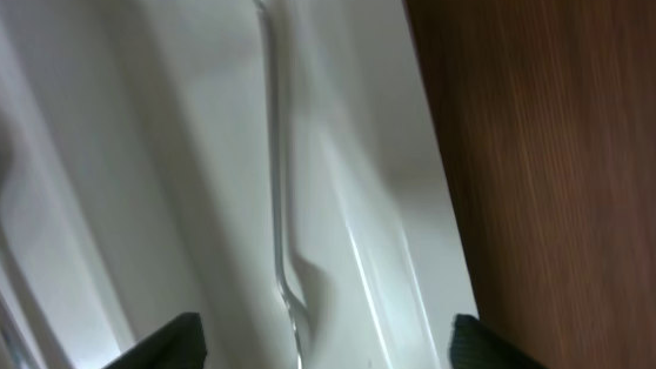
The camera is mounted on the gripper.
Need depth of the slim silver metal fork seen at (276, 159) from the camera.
Roughly 16.7 centimetres from the viewpoint.

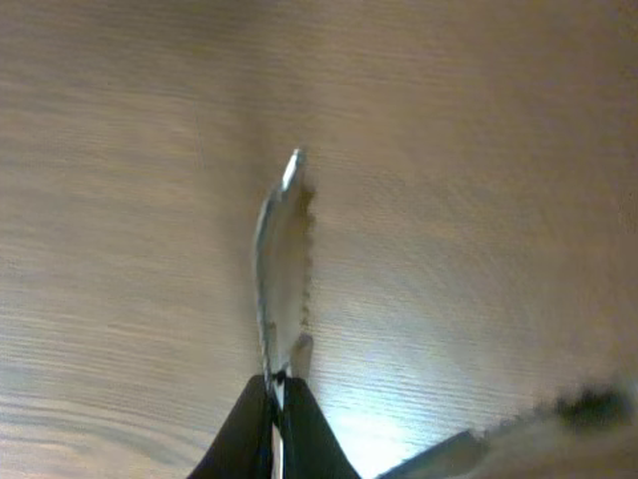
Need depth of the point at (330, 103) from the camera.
Roughly 20.4 centimetres from the viewpoint.

